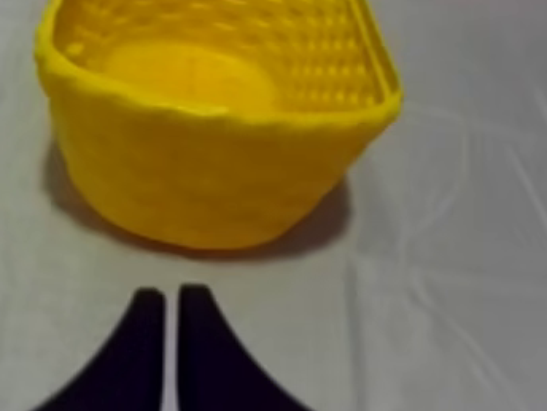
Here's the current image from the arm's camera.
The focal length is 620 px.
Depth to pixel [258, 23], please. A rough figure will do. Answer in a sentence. The distance from the camera to pixel [258, 23] is 45 centimetres.
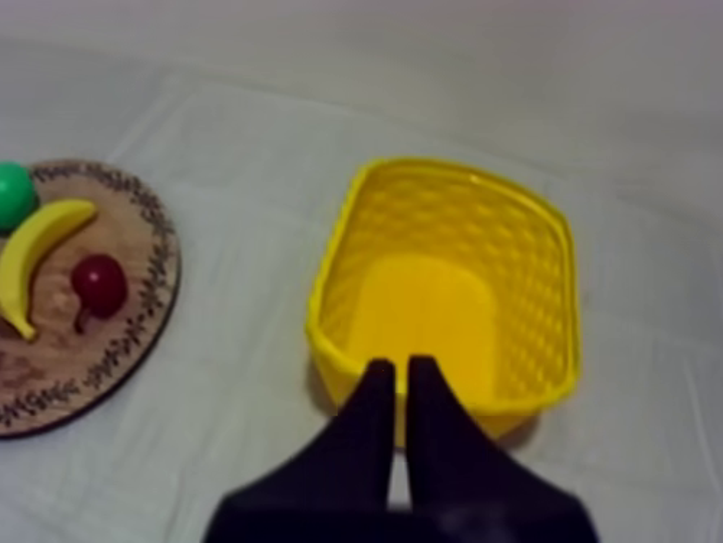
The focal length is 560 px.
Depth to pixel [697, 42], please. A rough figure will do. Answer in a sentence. The distance from the camera to pixel [697, 42] is 50 centimetres.
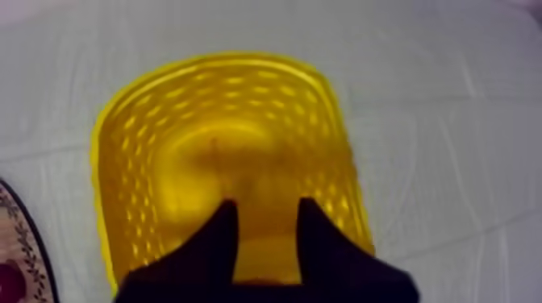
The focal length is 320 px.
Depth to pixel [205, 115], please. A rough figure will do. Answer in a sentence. The distance from the camera to pixel [205, 115] is 30 centimetres.
